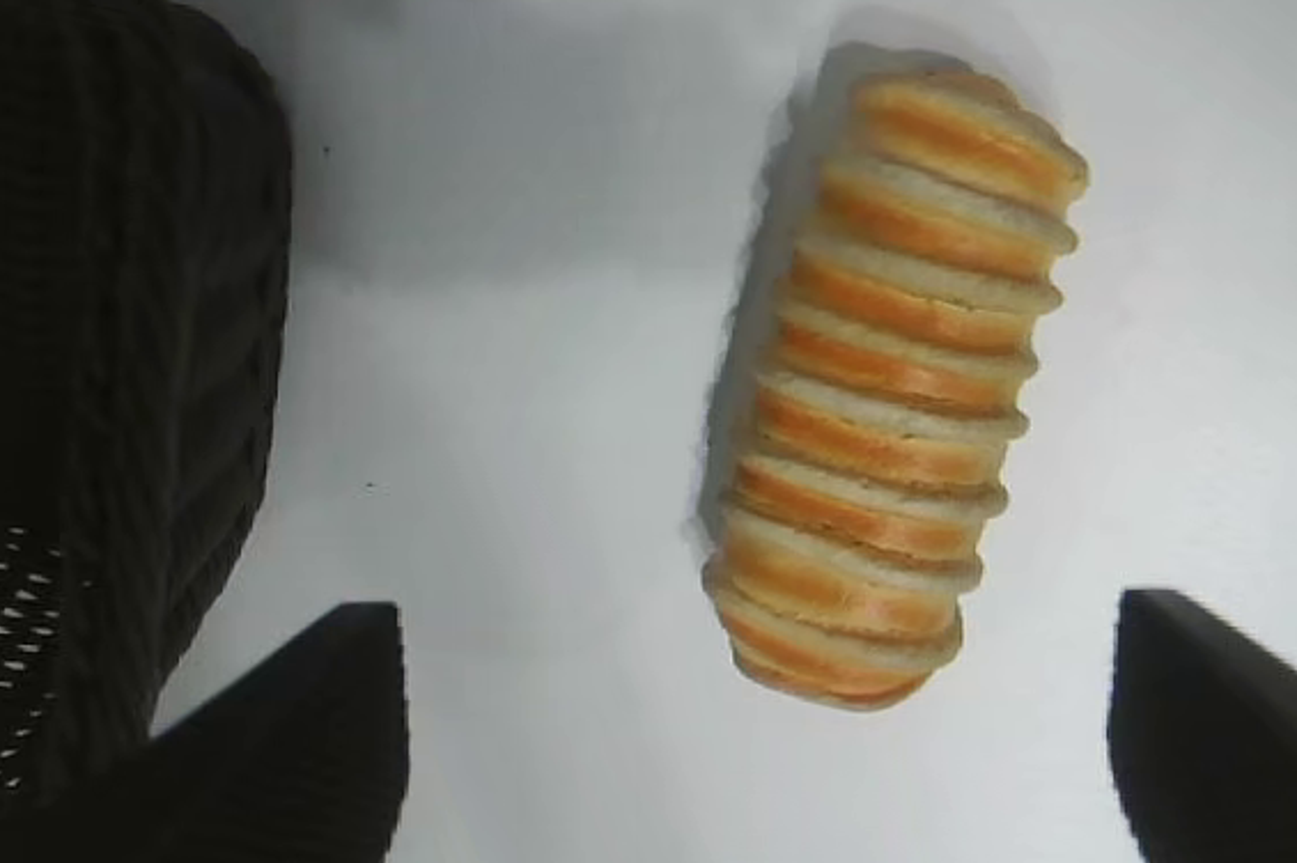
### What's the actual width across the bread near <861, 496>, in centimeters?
6.3 centimeters

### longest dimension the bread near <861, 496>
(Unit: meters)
0.151 meters

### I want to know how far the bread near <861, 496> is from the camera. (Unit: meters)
0.263 meters

